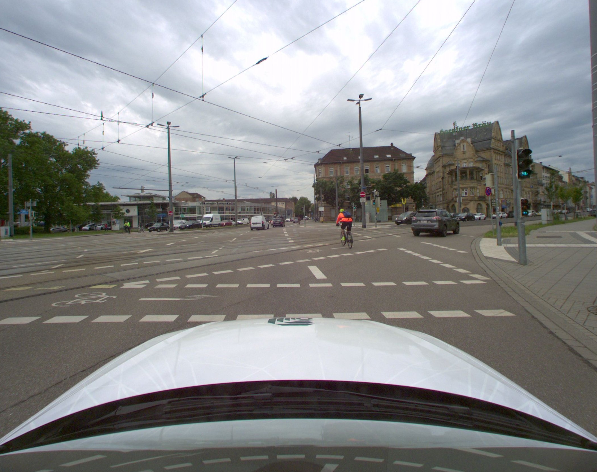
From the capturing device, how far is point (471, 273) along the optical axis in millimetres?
7031

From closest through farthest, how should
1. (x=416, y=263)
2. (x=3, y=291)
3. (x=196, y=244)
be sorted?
1. (x=3, y=291)
2. (x=416, y=263)
3. (x=196, y=244)

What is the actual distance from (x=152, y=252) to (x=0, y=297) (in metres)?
7.17

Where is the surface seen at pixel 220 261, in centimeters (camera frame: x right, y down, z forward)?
(-257, 80, 896)

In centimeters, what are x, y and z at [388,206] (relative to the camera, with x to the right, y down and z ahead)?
(2082, -682, 6439)

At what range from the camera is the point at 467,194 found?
6701cm

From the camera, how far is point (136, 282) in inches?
245

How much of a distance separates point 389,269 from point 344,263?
1453 millimetres

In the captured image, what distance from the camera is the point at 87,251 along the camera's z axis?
1371 centimetres

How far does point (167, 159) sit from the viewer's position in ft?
110

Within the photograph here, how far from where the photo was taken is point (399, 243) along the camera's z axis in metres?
13.6

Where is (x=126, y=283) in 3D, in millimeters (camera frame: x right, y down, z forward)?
(-3876, 1042, 6114)

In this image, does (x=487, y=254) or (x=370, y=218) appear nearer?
(x=487, y=254)

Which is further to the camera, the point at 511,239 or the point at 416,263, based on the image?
the point at 511,239

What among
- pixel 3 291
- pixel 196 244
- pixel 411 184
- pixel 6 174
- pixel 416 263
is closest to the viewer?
pixel 3 291

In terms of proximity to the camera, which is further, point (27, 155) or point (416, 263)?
point (27, 155)

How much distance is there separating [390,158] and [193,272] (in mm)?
70743

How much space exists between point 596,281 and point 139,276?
869 cm

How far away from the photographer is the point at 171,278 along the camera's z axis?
656 cm

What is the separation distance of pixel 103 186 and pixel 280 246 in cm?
5893

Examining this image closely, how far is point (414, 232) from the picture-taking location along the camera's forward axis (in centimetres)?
1762

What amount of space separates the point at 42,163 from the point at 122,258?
157 feet

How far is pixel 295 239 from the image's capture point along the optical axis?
57.2 ft
